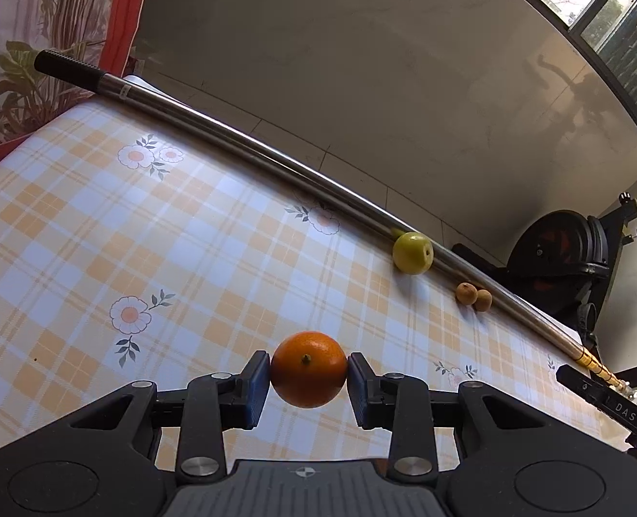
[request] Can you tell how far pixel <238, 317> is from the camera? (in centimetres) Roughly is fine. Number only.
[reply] 28
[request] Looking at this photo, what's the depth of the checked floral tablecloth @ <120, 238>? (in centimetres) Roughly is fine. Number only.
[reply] 26
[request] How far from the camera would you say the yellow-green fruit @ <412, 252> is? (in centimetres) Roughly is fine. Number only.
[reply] 39
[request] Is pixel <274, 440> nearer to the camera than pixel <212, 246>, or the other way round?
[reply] pixel <274, 440>
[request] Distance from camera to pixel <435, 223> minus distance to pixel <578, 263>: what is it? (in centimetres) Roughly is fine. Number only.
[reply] 50
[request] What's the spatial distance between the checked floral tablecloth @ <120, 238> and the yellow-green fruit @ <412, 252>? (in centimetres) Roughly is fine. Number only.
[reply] 29
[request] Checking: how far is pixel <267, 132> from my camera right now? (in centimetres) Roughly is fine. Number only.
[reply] 135
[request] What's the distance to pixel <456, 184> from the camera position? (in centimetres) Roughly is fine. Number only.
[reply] 142
